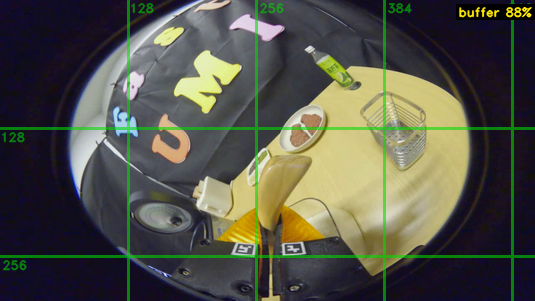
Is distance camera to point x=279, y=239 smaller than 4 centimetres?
no
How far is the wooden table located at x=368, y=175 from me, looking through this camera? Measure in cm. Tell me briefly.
About 21.0 centimetres.
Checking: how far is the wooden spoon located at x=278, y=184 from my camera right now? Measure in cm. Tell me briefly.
8.6 centimetres or so.
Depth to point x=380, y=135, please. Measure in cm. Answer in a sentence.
Point x=380, y=135 sits about 17.2 centimetres away.
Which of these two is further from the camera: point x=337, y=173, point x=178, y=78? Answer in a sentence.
Point x=178, y=78 is the farther one.
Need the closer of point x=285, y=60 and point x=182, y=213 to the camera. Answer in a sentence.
Point x=182, y=213 is nearer.
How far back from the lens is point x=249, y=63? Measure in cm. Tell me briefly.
51.0 centimetres, roughly.
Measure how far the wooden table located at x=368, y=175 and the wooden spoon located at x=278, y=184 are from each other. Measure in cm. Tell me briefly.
Best guess: 23.1 centimetres.
